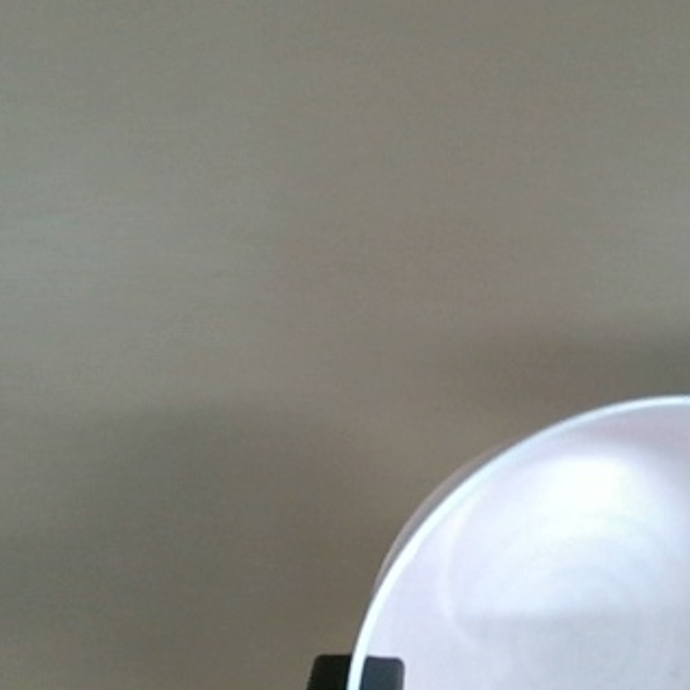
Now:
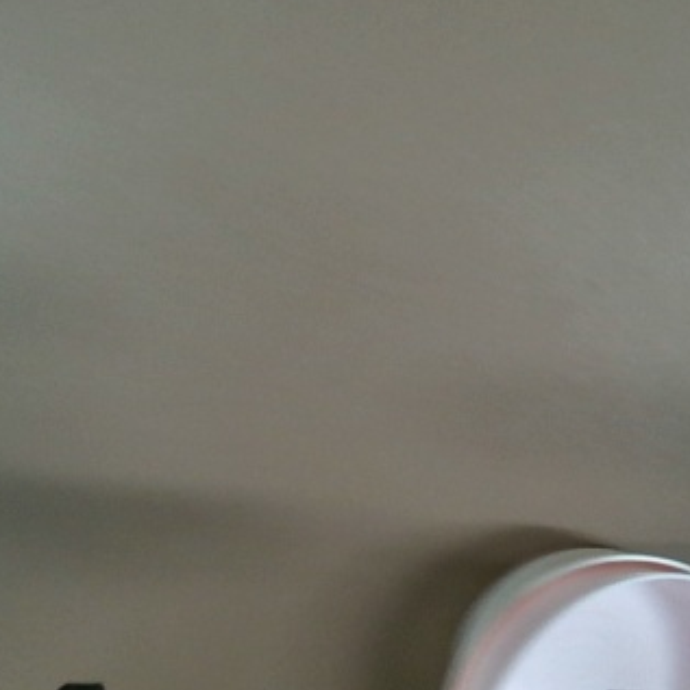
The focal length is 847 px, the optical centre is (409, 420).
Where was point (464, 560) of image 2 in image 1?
out of view
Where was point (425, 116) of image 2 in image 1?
out of view
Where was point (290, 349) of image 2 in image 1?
out of view
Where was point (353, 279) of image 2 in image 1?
out of view
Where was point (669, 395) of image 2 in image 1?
out of view
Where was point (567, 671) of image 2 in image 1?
out of view
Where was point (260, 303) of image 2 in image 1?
out of view
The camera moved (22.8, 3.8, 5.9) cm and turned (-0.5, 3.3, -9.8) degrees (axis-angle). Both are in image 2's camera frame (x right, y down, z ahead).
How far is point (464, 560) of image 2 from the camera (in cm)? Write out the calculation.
Match in image 1: out of view, so can't triangulate
Depth ≈ 31.9 cm
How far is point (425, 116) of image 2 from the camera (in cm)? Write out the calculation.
Match in image 1: out of view, so can't triangulate
Depth ≈ 29.4 cm
